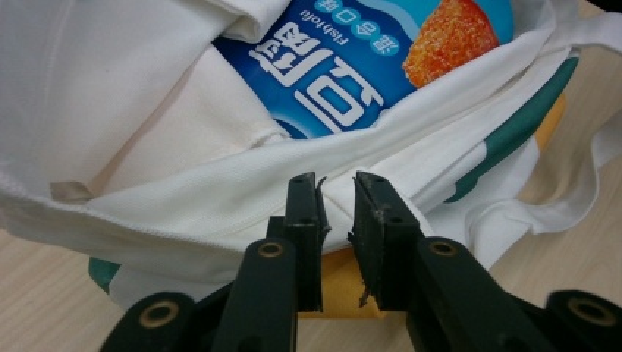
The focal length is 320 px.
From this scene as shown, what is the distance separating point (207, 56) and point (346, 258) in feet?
0.408

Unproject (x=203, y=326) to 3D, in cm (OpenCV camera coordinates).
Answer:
(-2.1, 2.9, 6.1)

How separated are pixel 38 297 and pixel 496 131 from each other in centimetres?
25.1

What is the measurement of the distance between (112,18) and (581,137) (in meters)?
0.373

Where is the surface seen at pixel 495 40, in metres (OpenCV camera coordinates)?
(0.120, -0.089, 0.206)

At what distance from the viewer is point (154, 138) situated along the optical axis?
0.147 m

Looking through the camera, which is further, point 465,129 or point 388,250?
point 465,129

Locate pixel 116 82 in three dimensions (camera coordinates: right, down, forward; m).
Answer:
(-0.086, -0.041, 0.139)

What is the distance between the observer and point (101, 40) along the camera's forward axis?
0.136 meters

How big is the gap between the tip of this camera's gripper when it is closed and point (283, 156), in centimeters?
2.9

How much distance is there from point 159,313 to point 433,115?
0.146 m

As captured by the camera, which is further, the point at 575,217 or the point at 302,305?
the point at 575,217

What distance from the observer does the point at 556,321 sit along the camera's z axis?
54 mm

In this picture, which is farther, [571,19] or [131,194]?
[571,19]

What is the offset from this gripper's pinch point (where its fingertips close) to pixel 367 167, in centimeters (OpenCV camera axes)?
(1.6, -1.1, 3.0)

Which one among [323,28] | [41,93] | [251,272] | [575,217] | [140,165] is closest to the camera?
[251,272]

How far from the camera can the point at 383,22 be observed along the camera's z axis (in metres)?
0.188

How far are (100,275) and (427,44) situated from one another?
205 millimetres

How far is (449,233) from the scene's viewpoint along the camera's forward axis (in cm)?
16.8

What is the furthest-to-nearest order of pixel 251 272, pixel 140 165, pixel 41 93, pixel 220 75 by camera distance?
pixel 220 75
pixel 140 165
pixel 41 93
pixel 251 272

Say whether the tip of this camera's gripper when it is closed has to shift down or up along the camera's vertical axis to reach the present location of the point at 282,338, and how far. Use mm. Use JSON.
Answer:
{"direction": "down", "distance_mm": 17}

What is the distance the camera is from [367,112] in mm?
169

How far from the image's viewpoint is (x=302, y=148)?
0.130m

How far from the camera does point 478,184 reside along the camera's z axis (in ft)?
0.643

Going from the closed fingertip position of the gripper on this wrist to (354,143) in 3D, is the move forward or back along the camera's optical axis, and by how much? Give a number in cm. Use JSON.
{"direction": "forward", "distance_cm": 2.4}

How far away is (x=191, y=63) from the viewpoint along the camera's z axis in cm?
16.2

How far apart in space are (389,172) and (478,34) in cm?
12.6
